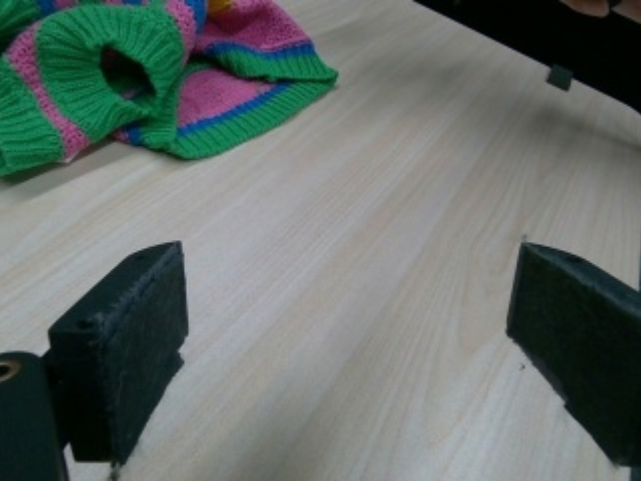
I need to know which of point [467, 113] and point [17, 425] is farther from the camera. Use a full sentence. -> Comparing point [17, 425] and point [467, 113], the more distant object is point [467, 113].
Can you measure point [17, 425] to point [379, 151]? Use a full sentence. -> The segment joining point [17, 425] and point [379, 151] has a length of 22.5cm.
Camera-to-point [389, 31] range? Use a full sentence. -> Point [389, 31] lies at roughly 37.3cm from the camera.
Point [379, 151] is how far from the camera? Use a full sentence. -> The z-distance from the camera to point [379, 151] is 25.2cm.
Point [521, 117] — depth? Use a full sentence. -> Seen from the camera, point [521, 117] lies at a depth of 32.8cm.
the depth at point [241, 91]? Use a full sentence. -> By my estimate, point [241, 91] is 25.1cm from the camera.
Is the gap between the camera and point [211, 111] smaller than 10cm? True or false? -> false
